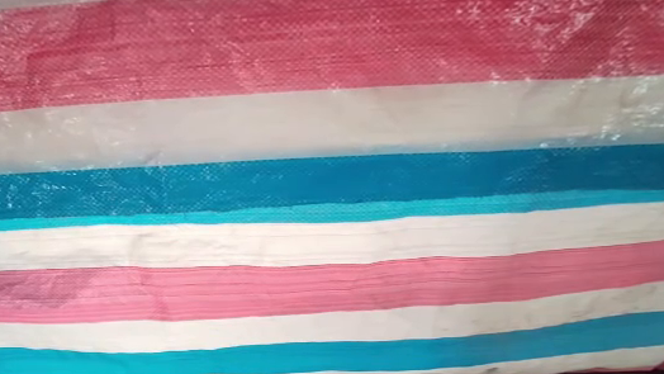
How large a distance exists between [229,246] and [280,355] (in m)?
0.20

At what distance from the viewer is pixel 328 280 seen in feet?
1.19

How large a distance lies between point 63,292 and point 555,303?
505 mm

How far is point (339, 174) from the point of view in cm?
32.4

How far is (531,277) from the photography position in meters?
0.42

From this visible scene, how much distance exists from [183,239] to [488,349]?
388mm

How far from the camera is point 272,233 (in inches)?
13.35

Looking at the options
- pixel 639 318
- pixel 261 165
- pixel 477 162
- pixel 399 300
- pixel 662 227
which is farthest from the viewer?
pixel 639 318

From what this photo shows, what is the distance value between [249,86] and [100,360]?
0.40 m

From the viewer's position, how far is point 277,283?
0.36 metres

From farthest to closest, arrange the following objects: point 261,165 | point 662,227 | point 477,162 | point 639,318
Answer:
point 639,318, point 662,227, point 477,162, point 261,165

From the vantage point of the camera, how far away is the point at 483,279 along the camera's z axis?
1.318 feet

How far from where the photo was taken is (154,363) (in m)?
0.38

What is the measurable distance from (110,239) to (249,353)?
22.4 cm

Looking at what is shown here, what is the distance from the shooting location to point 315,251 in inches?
13.75

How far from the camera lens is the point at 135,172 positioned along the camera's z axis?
29.7 cm

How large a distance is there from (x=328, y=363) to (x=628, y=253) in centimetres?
33.5

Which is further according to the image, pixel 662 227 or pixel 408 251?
pixel 662 227

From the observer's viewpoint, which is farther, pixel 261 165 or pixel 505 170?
pixel 505 170

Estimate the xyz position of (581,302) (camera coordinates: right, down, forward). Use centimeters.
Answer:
(26.6, 16.5, 45.7)

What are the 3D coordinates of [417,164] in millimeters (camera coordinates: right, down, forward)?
(62, -20, 334)

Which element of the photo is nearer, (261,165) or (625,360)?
(261,165)

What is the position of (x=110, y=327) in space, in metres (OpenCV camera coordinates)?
(-0.222, 0.181, 0.344)
